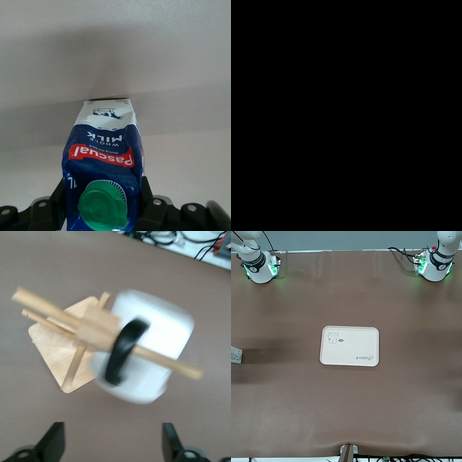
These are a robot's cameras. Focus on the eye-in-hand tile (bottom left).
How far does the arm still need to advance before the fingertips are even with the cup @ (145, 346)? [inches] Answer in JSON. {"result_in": 1.4}
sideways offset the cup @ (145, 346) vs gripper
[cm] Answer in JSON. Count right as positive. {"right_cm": 2.7}
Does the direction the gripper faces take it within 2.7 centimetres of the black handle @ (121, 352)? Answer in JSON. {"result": false}
